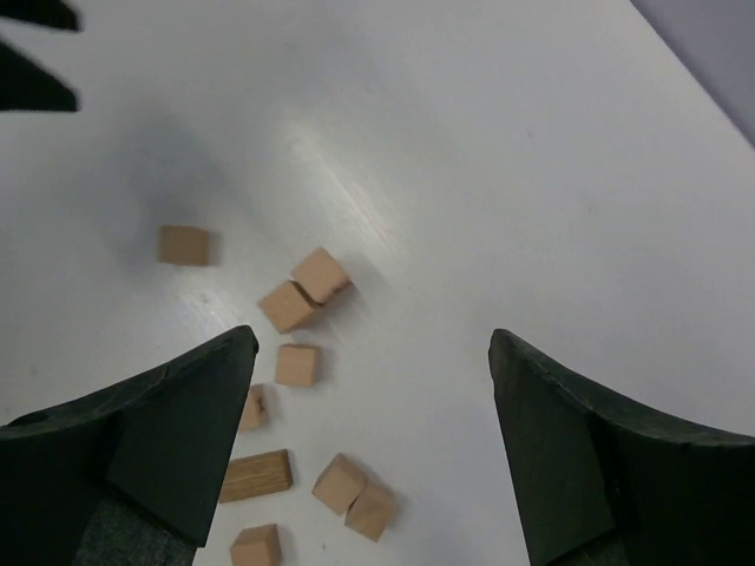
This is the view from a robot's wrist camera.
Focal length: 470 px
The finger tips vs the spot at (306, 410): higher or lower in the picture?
higher
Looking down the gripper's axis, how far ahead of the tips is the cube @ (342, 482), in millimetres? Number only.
28
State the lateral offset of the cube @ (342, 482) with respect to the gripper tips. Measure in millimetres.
left 30
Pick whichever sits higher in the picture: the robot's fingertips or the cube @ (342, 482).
the robot's fingertips
